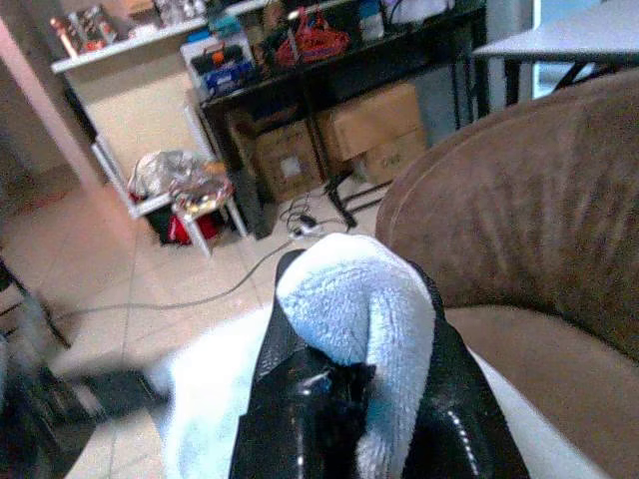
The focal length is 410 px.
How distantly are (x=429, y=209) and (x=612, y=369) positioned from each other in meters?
0.35

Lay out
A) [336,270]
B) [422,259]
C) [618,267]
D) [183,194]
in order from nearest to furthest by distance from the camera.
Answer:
1. [336,270]
2. [618,267]
3. [422,259]
4. [183,194]

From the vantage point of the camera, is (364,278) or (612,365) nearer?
(364,278)

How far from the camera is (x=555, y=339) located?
0.64 m

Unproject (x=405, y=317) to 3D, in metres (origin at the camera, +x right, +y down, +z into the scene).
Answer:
(0.013, 0.013, 0.060)

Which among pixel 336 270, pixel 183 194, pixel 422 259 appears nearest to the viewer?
pixel 336 270

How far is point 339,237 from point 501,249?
68.8 cm

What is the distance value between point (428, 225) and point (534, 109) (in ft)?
0.82

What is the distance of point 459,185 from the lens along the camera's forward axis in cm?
68.2

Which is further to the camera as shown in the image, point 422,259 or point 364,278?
point 422,259

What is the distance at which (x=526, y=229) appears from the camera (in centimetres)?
65.1

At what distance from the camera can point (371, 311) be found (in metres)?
0.06

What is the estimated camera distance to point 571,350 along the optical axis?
0.61m

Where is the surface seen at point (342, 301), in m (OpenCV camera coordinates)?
(0.004, 0.010, 0.058)

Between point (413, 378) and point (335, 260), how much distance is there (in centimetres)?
2.1

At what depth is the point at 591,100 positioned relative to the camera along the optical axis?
1.943ft

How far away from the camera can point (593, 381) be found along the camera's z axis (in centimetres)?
56.0

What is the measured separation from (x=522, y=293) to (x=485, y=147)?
262 millimetres

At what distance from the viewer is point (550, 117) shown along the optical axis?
62.3cm

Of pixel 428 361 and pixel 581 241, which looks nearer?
pixel 428 361

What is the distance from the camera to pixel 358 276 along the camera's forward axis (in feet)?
0.20

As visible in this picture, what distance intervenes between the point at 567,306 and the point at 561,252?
9.5 centimetres

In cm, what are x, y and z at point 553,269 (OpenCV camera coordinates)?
(37.9, 5.9, 64.4)
